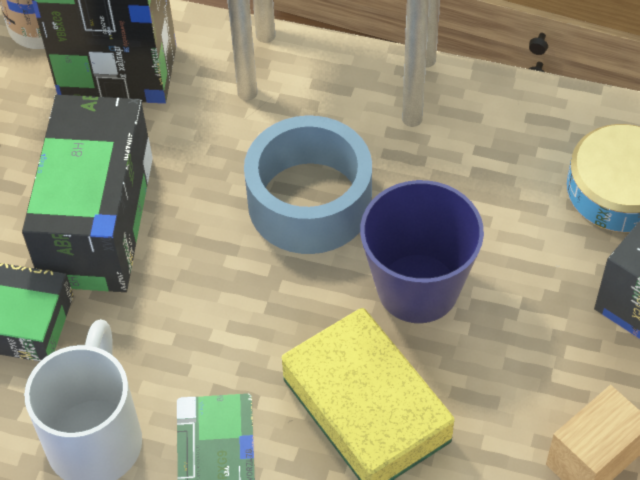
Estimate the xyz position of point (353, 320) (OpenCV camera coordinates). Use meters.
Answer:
(0.024, 0.058, 1.039)

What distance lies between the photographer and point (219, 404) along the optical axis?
104.2 centimetres

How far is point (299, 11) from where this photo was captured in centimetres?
222.8

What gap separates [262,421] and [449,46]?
1230 mm

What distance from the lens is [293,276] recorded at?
1.10 meters

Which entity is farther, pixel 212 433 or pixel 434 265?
pixel 434 265

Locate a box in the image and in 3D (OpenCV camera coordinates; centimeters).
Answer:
(90, 191), at (-16.8, -3.5, 105.6)

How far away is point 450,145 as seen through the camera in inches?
46.00

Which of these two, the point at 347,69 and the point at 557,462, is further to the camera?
the point at 347,69

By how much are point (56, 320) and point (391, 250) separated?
0.25m

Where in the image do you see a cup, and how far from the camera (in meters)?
(420,247), 1.100 meters

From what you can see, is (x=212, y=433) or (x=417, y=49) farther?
(x=417, y=49)

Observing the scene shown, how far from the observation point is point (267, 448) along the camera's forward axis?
1.02 meters

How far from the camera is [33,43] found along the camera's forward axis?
122.9 cm

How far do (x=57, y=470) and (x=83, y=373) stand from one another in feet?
0.23

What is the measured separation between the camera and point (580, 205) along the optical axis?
1.12 meters

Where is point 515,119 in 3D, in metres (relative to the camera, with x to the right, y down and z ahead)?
(0.160, -0.098, 1.182)

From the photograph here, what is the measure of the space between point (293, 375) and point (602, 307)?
0.780 ft

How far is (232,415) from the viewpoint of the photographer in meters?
1.04
